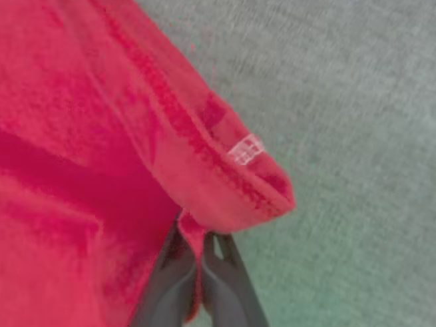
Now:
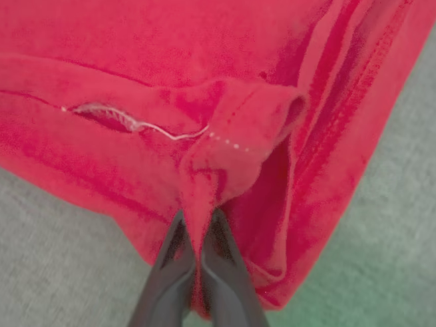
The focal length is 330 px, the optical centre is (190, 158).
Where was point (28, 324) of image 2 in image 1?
out of view
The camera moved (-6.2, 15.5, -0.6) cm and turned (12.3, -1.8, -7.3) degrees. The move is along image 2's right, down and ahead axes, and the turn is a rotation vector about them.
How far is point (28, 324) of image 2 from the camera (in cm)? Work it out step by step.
Match in image 1: out of view, so can't triangulate
Estimated depth ≈ 11.5 cm
